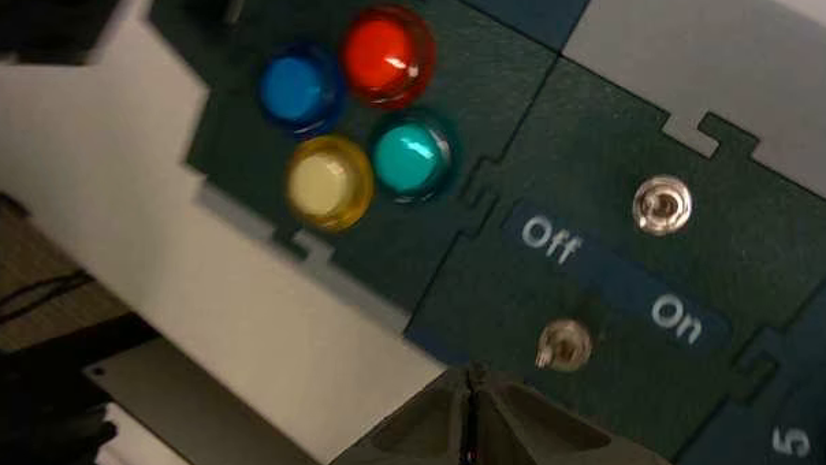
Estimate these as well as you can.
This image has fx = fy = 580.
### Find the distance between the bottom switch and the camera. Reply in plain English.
Approximately 190 mm.

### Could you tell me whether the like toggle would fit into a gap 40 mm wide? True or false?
True.

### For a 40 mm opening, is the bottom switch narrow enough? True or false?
True.

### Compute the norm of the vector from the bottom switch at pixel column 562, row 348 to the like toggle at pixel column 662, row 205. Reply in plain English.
The distance is about 54 mm.

